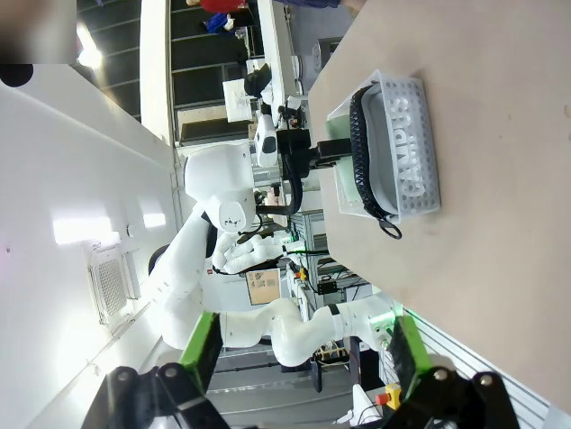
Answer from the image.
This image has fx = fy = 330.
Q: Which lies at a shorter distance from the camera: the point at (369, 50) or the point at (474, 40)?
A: The point at (474, 40)
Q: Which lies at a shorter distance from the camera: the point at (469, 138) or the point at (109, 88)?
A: The point at (469, 138)
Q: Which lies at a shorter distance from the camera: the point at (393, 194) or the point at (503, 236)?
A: The point at (503, 236)
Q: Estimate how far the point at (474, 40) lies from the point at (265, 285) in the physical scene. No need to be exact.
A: 283 cm
